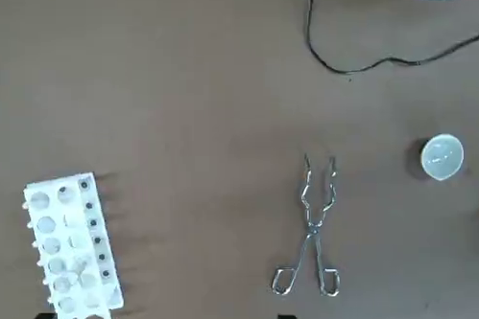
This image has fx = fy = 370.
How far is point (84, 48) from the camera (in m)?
0.532
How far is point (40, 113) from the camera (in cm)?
54.5
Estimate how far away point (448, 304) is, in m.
0.626
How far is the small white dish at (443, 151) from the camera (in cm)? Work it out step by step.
Real size ≈ 6.8 cm
Opposite edges: (426, 172), (459, 140)
Size in pixels = √((459 − 426)² + (172 − 140)²) = 46 px
Distance from the camera = focal length × real size ÷ size in pixels = 370 × 6.8 ÷ 46 = 54.7 cm
